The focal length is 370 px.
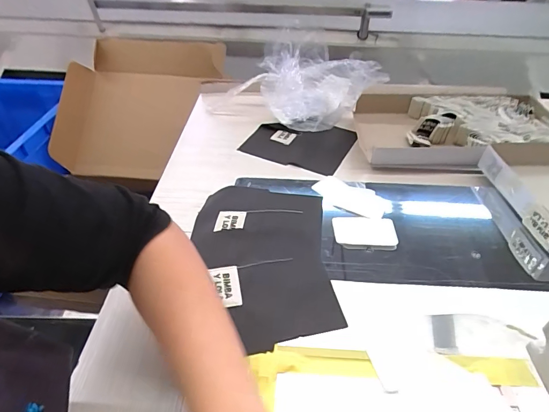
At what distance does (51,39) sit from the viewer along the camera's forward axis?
1003mm

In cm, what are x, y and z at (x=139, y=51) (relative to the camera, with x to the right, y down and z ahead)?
(-35.7, -41.0, 97.5)

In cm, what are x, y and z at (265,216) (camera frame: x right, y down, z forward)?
(-1.1, 1.4, 46.2)

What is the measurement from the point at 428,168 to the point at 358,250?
220mm

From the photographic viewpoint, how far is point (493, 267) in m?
0.412

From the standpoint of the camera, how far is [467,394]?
309 millimetres

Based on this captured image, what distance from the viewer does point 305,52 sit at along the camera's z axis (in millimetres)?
750

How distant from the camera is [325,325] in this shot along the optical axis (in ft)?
1.160

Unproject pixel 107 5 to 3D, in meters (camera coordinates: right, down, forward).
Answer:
(-0.449, -0.539, 0.989)

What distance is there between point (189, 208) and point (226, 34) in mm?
710

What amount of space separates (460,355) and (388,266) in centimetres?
10.9

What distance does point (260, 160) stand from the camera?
58.4 cm

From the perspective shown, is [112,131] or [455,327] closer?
[455,327]

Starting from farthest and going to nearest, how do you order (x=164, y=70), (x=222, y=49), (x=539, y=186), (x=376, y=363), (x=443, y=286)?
1. (x=164, y=70)
2. (x=222, y=49)
3. (x=539, y=186)
4. (x=443, y=286)
5. (x=376, y=363)

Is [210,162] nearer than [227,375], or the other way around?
[227,375]

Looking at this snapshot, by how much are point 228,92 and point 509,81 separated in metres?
0.992

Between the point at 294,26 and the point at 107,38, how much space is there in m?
0.538

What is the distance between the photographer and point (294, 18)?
3.499 feet

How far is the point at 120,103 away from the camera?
814 millimetres

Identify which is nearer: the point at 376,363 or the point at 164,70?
the point at 376,363

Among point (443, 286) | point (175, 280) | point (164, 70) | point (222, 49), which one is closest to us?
point (175, 280)

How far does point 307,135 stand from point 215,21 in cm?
64.3

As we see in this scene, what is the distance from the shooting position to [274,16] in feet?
3.536
